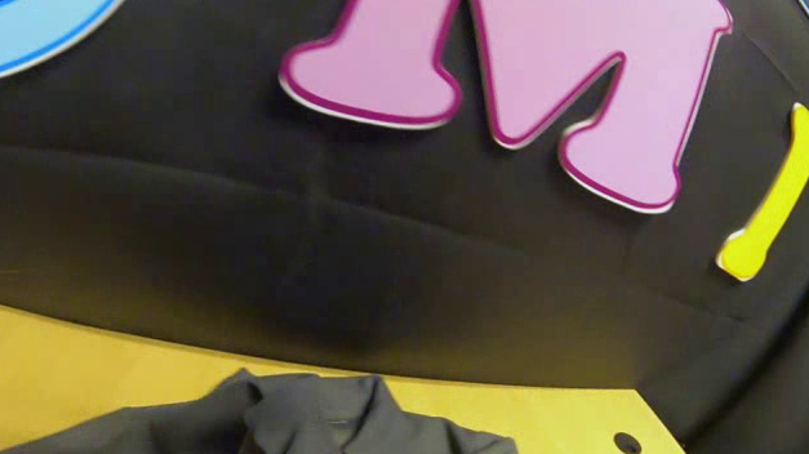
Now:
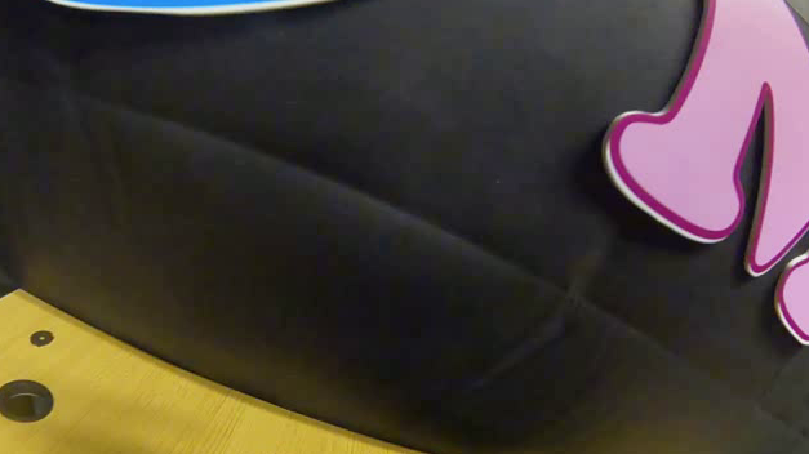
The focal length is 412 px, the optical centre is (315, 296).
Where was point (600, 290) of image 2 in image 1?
[342, 188]
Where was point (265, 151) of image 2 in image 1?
[66, 151]
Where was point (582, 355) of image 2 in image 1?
[362, 246]
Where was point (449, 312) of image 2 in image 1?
[228, 232]
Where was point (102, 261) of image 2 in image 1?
[2, 253]
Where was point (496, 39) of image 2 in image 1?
[177, 31]
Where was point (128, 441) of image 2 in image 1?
[49, 385]
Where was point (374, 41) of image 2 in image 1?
[103, 62]
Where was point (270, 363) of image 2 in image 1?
[135, 302]
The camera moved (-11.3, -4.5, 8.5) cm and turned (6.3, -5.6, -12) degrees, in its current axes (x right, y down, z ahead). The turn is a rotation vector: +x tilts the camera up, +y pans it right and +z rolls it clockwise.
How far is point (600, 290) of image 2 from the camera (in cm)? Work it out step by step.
Match in image 1: (342, 188)
Lens distortion: too large to triangulate
Estimated depth ~ 21.2 cm
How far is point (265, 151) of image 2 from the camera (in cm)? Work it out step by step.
Match in image 1: (66, 151)
Lens distortion: too large to triangulate
Estimated depth ~ 20.9 cm
